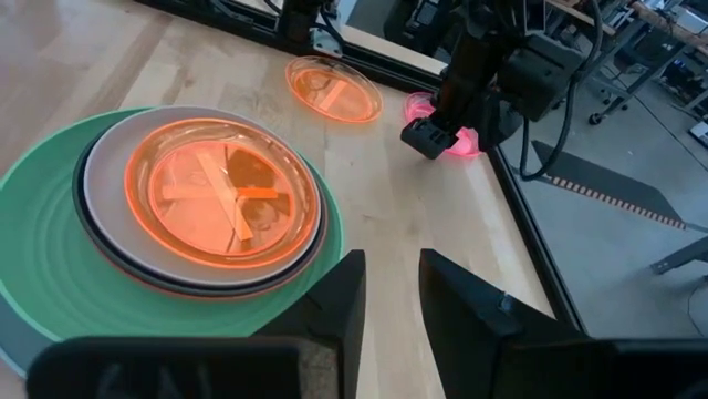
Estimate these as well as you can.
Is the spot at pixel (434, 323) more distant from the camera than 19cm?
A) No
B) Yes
A
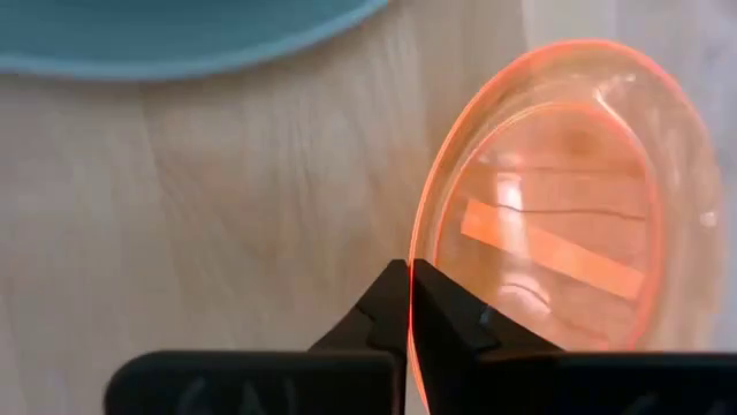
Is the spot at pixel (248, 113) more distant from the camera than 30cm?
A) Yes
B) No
B
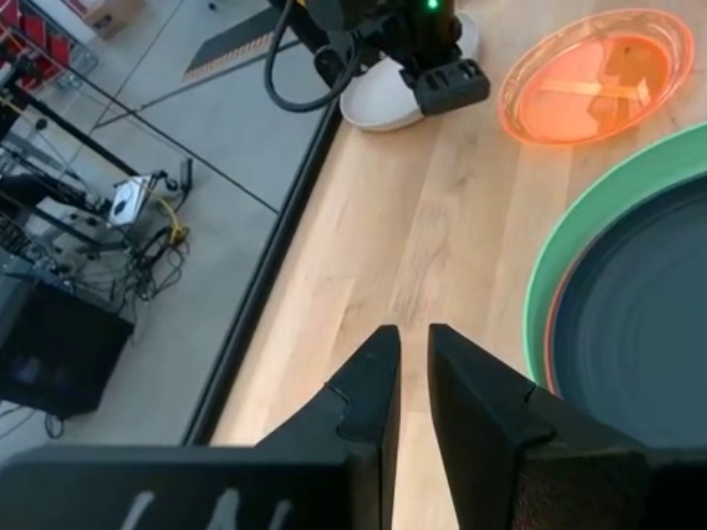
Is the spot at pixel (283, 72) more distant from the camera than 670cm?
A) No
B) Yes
A
